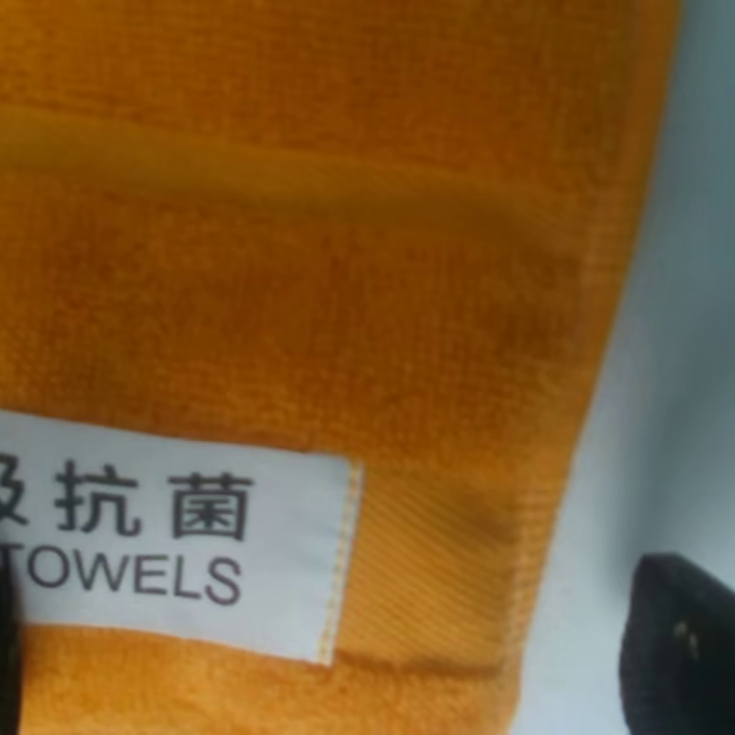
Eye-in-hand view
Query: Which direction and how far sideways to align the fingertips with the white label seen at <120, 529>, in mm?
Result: Approximately 23 mm left.
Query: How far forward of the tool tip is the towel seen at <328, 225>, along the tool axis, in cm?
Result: Roughly 0.8 cm ahead of the tips.
